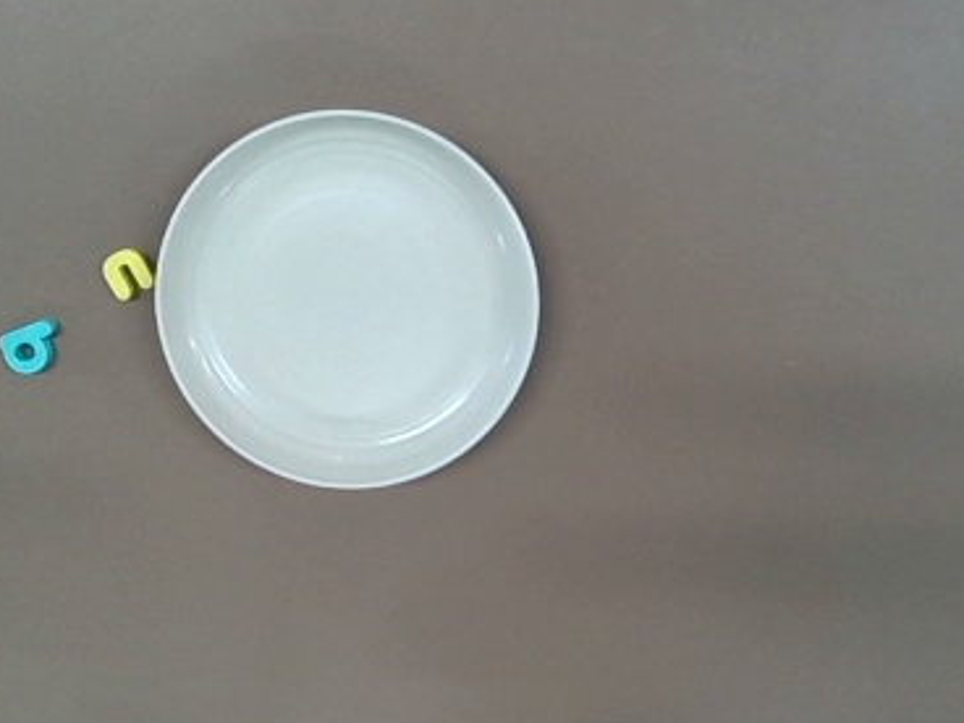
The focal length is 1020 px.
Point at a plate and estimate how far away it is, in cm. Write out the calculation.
Position in the image: (347, 268)
Edge pixels: (155, 299), (538, 299)
Size in the image = 538 - 155 = 383 px
Real size: about 20.1 cm
Depth = focal length * real size / size in the image = 1020 * 20.1 / 383 = 53.5 cm
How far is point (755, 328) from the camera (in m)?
0.554
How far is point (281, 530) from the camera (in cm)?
59.1
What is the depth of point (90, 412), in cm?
57.1
